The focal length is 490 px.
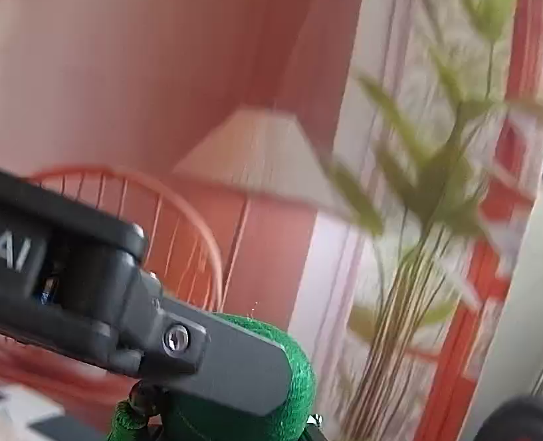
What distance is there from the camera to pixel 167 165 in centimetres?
73.2

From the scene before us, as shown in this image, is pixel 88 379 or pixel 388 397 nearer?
pixel 88 379

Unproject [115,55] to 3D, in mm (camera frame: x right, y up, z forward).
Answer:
(-228, 259, 701)

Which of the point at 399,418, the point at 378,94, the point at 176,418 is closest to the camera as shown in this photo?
the point at 176,418

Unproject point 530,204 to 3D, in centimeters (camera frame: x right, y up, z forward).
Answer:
(46.5, 4.7, 81.4)

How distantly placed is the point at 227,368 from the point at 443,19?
812mm

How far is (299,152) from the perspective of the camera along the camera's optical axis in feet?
2.48

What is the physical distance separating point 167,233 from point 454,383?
576mm

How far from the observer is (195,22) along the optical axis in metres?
0.71

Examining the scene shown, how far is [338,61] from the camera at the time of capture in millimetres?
745

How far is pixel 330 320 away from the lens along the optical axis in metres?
0.80

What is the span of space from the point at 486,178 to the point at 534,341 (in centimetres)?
67.9

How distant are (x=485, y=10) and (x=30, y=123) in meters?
0.77

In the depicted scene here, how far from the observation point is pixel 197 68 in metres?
0.72

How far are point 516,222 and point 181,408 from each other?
0.84 metres

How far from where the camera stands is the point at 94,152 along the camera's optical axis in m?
0.71

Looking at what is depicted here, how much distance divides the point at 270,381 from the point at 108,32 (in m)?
0.71

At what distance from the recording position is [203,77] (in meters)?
0.72

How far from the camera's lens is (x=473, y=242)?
0.81m

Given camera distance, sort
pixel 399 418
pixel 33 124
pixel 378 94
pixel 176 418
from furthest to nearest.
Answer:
pixel 399 418 > pixel 378 94 > pixel 33 124 > pixel 176 418

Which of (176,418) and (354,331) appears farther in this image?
(354,331)

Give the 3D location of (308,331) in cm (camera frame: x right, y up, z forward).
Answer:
(6.0, -17.8, 79.2)
